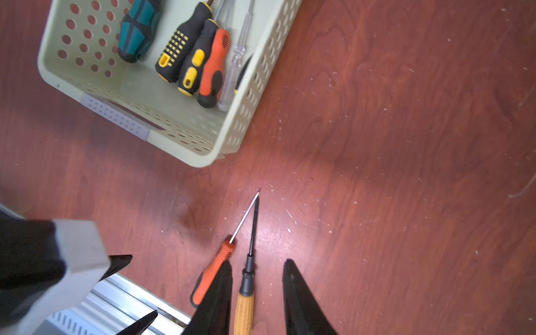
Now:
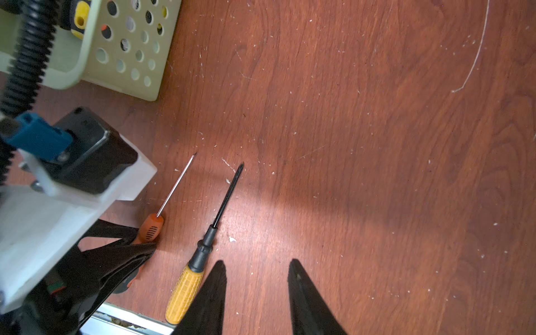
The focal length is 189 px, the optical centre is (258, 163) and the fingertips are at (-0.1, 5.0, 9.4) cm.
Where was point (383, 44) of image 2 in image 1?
[450, 143]
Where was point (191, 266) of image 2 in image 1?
[241, 291]
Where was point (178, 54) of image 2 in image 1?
[260, 115]
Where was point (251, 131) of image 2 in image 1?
[315, 193]
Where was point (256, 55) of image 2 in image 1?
[330, 129]
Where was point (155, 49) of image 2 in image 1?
[248, 117]
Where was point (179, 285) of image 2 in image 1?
[237, 309]
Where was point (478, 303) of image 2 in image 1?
out of view
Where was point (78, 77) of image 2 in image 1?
[214, 158]
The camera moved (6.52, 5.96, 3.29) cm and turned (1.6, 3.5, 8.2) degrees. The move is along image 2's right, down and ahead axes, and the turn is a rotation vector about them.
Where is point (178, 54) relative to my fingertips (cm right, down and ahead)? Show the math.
Match in image 1: (260, 115)
Lens distortion: small
Corrected for the turn = (260, 115) rotated by (-1.6, -3.5, -8.2) degrees = (242, 121)
Shift in y = 121 - 54 = 67 px
Pixels from centre = 121 - 163 = -42 px
Depth = (focal length * move down - pixels from centre * move ahead) / shift = (189 * 5.96 - (-42) * 3.29) / 67 = (1126.44 - (-138.18)) / 67 = 1264.62 / 67 = 18.9 cm
Right of the camera ≈ -8.0 cm
Down from the camera ≈ -10.2 cm
Offset = (right, down, depth) - fingertips = (-8.0, -10.2, 18.9) - (-0.1, 5.0, 9.4) = (-7.9, -15.2, 9.5) cm
Between the fingers? no
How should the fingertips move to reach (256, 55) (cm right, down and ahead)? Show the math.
Match in image 1: (330, 129)
Lens distortion: small
Corrected for the turn = (330, 129) rotated by (-1.6, -3.5, -8.2) degrees = (312, 126)
Shift in y = 126 - 55 = 71 px
Pixels from centre = 126 - 163 = -37 px
Depth = (focal length * move down - pixels from centre * move ahead) / shift = (189 * 5.96 - (-37) * 3.29) / 71 = (1126.44 - (-121.73)) / 71 = 1248.17 / 71 = 17.6 cm
Right of the camera ≈ -0.2 cm
Down from the camera ≈ -9.5 cm
Offset = (right, down, depth) - fingertips = (-0.2, -9.5, 17.6) - (-0.1, 5.0, 9.4) = (-0.1, -14.5, 8.2) cm
Between the fingers? no
